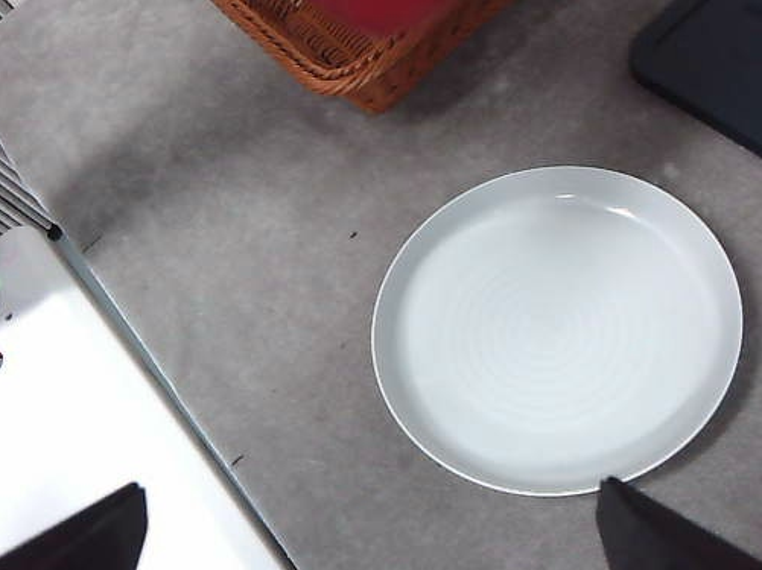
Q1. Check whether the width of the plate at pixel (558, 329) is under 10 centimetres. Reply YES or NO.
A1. NO

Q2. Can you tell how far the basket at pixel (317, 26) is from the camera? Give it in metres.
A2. 0.521

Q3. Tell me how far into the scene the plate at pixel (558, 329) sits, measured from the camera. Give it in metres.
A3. 0.368

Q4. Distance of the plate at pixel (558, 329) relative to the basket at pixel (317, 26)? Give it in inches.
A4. 12.3

